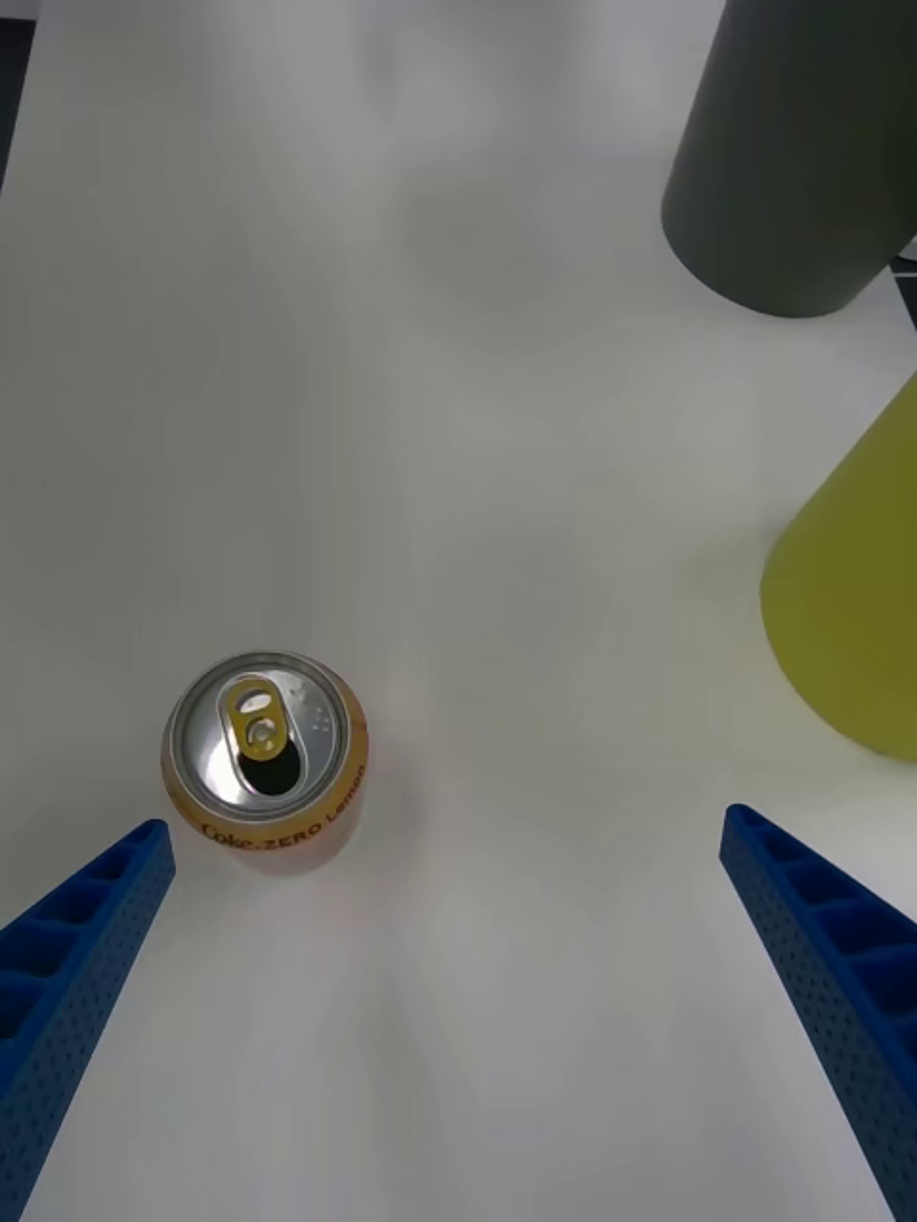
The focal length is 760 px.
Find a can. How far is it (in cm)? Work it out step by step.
Position in the image: (249, 753)
Edge pixels: (162, 747), (367, 757)
Size in the image = √((367 - 162)² + (757 - 747)²) = 205 px
Real size ≈ 6.4 cm
Distance from the camera = focal length · real size / size in the image = 760 · 6.4 / 205 = 23.7 cm
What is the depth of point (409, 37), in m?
0.60
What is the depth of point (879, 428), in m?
0.33
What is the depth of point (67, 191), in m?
0.48
